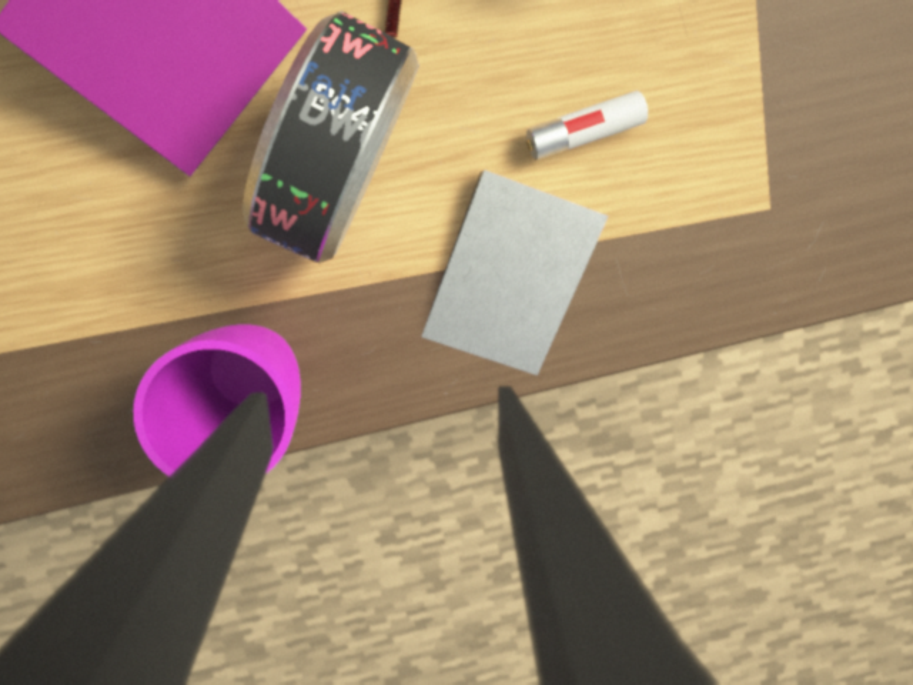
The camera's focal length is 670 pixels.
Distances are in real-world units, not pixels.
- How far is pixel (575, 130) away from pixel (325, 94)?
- approx. 121 mm
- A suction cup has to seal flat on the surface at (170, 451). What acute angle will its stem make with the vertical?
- approx. 89 degrees
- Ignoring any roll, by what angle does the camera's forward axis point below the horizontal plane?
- approx. 77 degrees
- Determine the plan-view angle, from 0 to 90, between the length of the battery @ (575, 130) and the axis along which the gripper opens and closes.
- approx. 17 degrees
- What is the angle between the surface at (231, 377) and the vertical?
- approx. 90 degrees
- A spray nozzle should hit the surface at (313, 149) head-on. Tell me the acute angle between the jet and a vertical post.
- approx. 10 degrees
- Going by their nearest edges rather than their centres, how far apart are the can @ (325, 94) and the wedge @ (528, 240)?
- approx. 42 mm
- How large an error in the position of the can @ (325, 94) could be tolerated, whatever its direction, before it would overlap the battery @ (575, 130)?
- approx. 54 mm
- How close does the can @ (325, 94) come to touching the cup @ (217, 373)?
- approx. 34 mm
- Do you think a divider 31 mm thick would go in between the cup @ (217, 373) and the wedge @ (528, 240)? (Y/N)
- Y
